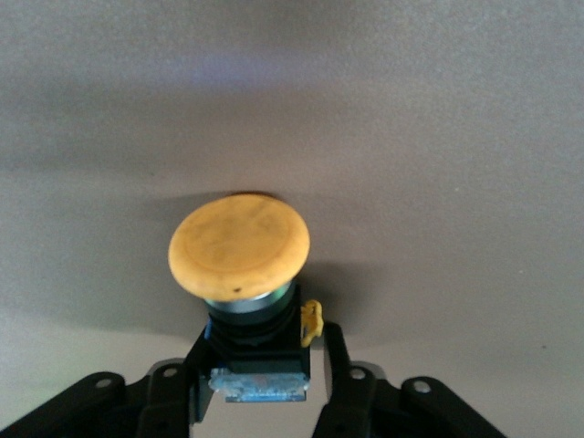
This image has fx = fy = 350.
Input: Guess how far the spot at pixel (497,267) is from the lens.
Output: 0.125 metres
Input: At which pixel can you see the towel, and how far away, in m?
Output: not visible
